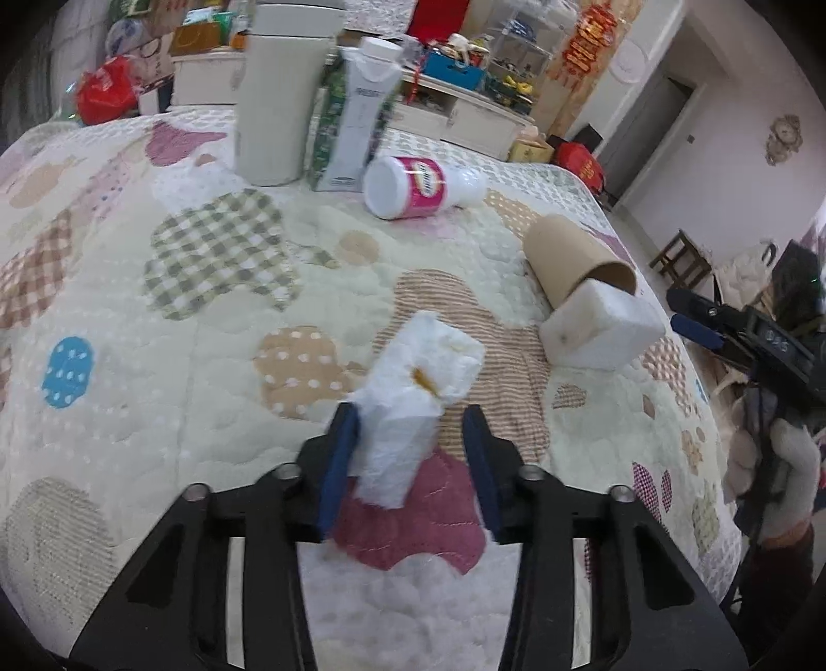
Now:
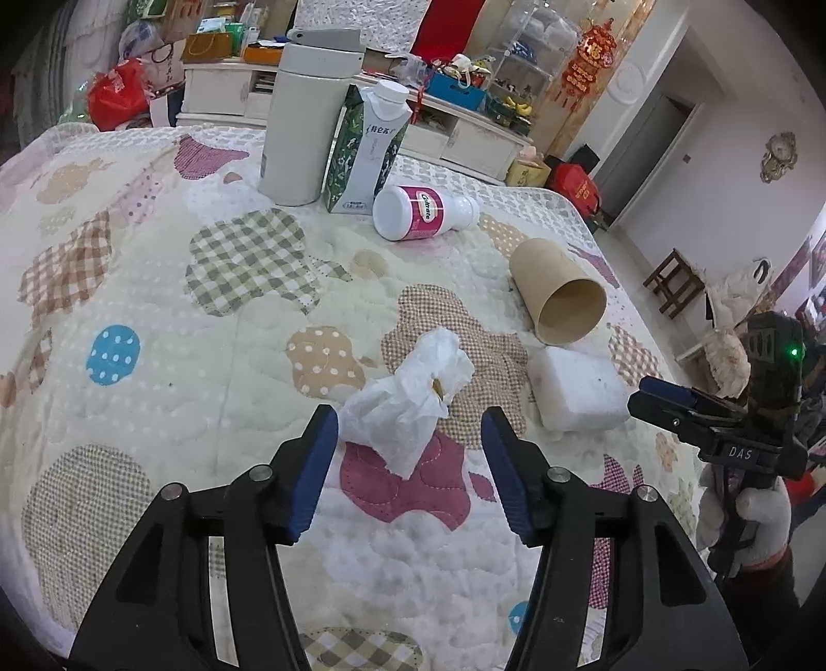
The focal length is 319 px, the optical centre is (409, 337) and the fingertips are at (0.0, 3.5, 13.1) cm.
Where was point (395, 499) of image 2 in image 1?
[394, 541]
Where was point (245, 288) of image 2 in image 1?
[210, 283]
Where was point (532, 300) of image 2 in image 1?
[553, 286]
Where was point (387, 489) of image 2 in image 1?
[384, 530]
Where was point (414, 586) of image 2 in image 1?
[419, 639]
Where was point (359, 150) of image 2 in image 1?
[344, 117]
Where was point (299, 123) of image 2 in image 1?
[273, 90]
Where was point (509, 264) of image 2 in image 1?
[523, 245]
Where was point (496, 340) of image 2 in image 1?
[513, 335]
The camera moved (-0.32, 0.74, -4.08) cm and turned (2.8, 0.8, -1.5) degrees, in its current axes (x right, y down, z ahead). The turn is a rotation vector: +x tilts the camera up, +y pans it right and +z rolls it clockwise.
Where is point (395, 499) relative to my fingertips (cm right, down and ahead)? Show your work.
Match in image 1: (394, 541)
Lens distortion: too large to triangulate
Estimated depth ≈ 14.9 cm
Right of the camera ≈ -0.7 cm
Down from the camera ≈ 8.3 cm
From the fingertips = (right, down, depth) - fingertips = (-0.7, 8.3, 14.9) - (0.0, 3.5, 13.1) = (-0.7, 4.8, 1.8) cm
Between the fingers? no
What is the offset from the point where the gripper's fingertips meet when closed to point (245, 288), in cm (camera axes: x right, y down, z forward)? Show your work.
Match in image 1: (210, 283)
Lens distortion: too large to triangulate
Estimated depth ≈ 19.2 cm
Right of the camera ≈ -10.9 cm
Down from the camera ≈ -3.3 cm
From the fingertips = (right, down, depth) - fingertips = (-10.9, -3.3, 19.2) - (0.0, 3.5, 13.1) = (-10.9, -6.8, 6.1) cm
Between the fingers? no
